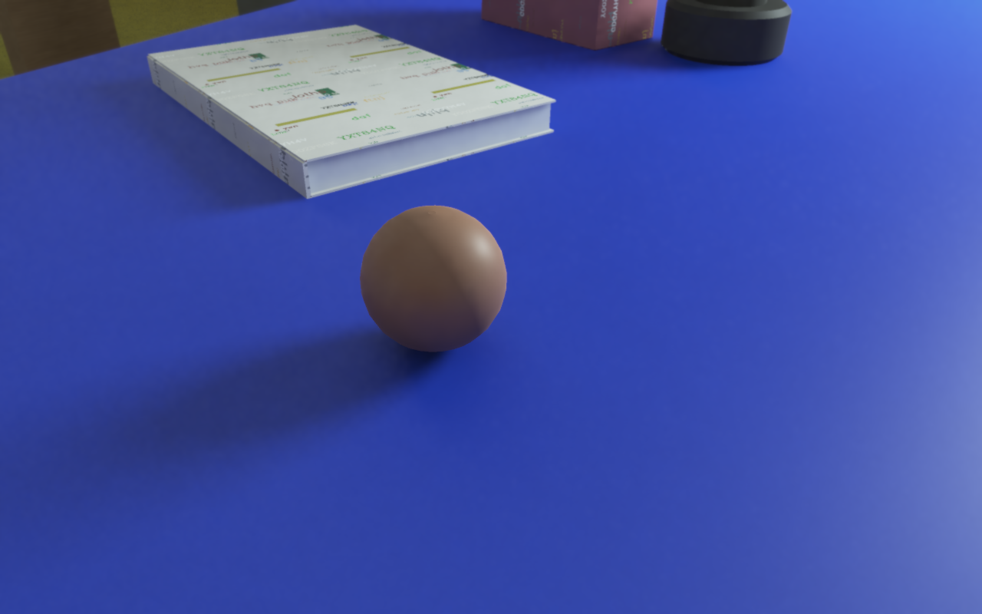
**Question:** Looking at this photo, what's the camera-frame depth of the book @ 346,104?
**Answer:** 14.3 inches

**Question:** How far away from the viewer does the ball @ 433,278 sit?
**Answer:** 7.7 inches

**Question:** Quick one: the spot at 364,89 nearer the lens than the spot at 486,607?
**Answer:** no

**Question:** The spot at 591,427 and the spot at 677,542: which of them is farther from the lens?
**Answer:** the spot at 591,427

